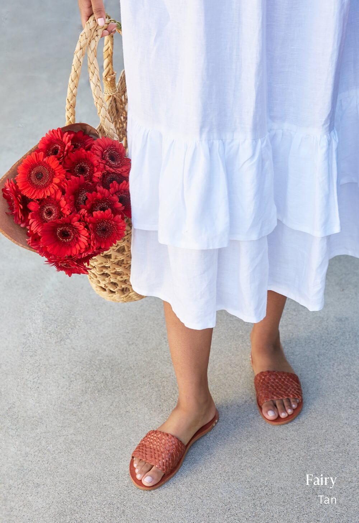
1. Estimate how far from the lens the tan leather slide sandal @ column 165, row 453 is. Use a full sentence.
Measured from the camera, the tan leather slide sandal @ column 165, row 453 is 1.59 m away.
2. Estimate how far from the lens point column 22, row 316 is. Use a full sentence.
Measured from the camera, point column 22, row 316 is 1.97 m away.
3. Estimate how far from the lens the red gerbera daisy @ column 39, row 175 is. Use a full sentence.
Measured from the camera, the red gerbera daisy @ column 39, row 175 is 1.32 m away.
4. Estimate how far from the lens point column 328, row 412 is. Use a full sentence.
Measured from the camera, point column 328, row 412 is 1.70 m away.
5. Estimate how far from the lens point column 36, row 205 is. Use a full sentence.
Measured from the camera, point column 36, row 205 is 1.31 m away.
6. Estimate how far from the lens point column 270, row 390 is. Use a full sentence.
Measured from the camera, point column 270, row 390 is 1.71 m away.
